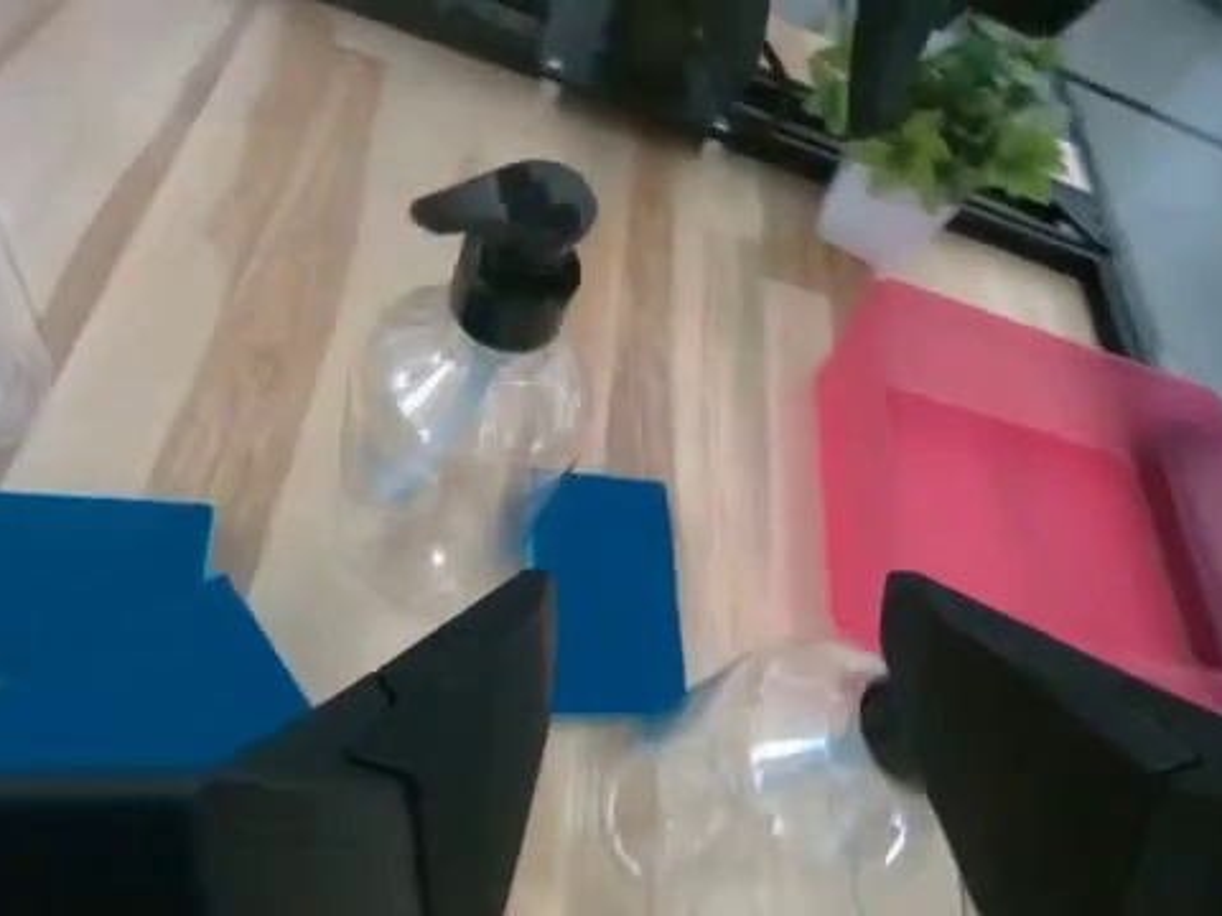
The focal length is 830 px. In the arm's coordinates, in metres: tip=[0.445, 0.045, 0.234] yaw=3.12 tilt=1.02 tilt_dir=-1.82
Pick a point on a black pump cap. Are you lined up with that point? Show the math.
Black pump cap: at (520, 212)
Spot straight below the gripper: (446, 878)
Offset right in the picture ≈ -0.029 m, ignoring height (the point only appears right of the landing spot because of the viewpoint)
Offset up in the picture ≈ 0.110 m
Picture right, in the arm's axes = (cos(yaw), sin(yaw)) = (cos(3.12), sin(3.12)) = (-1.000, 0.022)
Picture up, in the arm's axes = (-sin(yaw), cos(yaw)) = (-0.022, -1.000)
Move = offset right · picture right + offset up · picture up = -0.029 · (-1.000, 0.022) + 0.110 · (-0.022, -1.000) = (0.027, -0.111) m
Target = tip + move = (0.445, 0.045) + (0.027, -0.111) = (0.472, -0.066) m
Length of the move = √(0.027² + (-0.111)²) = 0.114 m
Lined up (within 0.02 m)? 0.114 ≥ 0.02, so no
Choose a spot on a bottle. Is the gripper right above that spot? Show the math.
Bottle: at (464, 382)
Spot straight below the gripper: (446, 878)
Offset right in the picture ≈ -0.031 m, ignoring height (the point only appears right of the landing spot because of the viewpoint)
Offset up in the picture ≈ 0.105 m
Picture right, in the arm's axes = (cos(yaw), sin(yaw)) = (cos(3.12), sin(3.12)) = (-1.000, 0.022)
Picture up, in the arm's axes = (-sin(yaw), cos(yaw)) = (-0.022, -1.000)
Move = offset right · picture right + offset up · picture up = -0.031 · (-1.000, 0.022) + 0.105 · (-0.022, -1.000) = (0.029, -0.106) m
Target = tip + move = (0.445, 0.045) + (0.029, -0.106) = (0.474, -0.061) m
Length of the move = √(0.029² + (-0.106)²) = 0.110 m
Lined up (within 0.02 m)? 0.110 ≥ 0.02, so no
